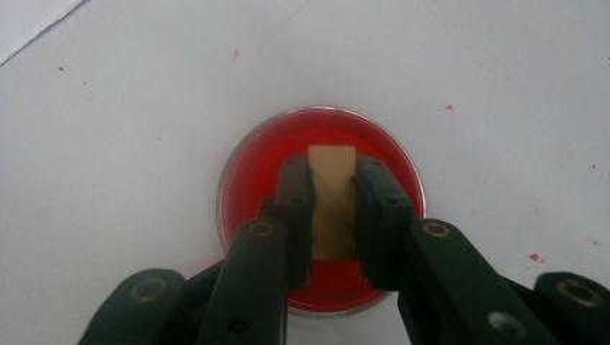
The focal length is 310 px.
Looking at this photo, what's the depth of the red dish at pixel column 248, row 178 (cm)? About 11.7 cm.
What's the depth of the small tan block at pixel column 331, row 206 in this frame (cm)? It's roughly 9.4 cm from the lens.
How far does the camera sit from pixel column 534, row 55 (cm)? Roughly 15.6 cm from the viewpoint.
